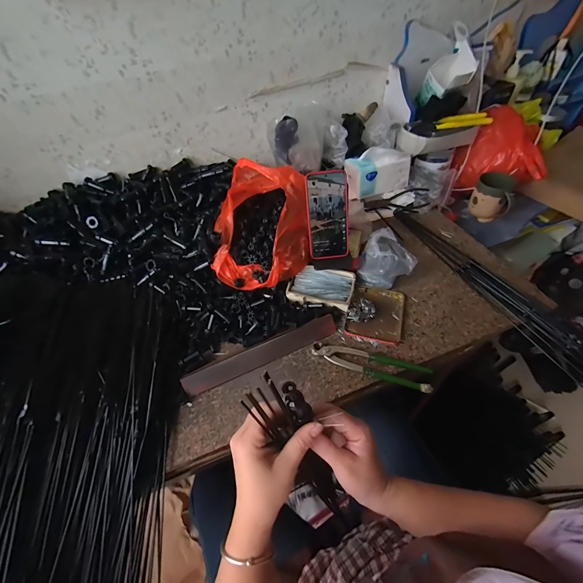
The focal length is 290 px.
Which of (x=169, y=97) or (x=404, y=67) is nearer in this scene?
(x=169, y=97)

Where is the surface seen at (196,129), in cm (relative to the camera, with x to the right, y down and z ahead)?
(-23.6, -40.3, 71.8)

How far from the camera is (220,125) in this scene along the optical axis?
726mm

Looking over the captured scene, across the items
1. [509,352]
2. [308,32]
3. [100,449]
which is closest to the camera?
[100,449]

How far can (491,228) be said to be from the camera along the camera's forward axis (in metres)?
0.76

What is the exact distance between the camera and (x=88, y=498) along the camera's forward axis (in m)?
0.38

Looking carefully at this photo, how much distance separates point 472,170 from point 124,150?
2.915ft

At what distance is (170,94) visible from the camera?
0.65 metres

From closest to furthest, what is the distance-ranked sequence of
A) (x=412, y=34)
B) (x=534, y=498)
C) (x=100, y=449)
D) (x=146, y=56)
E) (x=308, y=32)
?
(x=100, y=449)
(x=146, y=56)
(x=308, y=32)
(x=412, y=34)
(x=534, y=498)

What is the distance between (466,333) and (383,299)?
0.514ft

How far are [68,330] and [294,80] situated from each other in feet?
2.41

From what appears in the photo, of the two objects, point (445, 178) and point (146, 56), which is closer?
point (146, 56)

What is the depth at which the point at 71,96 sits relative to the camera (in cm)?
59.0

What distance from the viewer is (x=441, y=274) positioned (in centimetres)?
61.6

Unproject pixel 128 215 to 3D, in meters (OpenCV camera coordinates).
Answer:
(-0.390, -0.181, 0.692)

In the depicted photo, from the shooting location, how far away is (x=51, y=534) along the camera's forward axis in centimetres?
35.1

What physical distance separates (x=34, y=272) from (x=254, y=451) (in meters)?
0.58

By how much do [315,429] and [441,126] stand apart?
805 millimetres

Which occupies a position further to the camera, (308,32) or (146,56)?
(308,32)

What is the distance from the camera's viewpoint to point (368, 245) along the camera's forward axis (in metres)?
0.61

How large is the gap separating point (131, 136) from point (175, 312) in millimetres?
456

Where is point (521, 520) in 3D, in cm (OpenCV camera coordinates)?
(23.5, 23.4, 29.6)

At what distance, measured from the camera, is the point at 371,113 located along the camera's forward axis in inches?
30.06
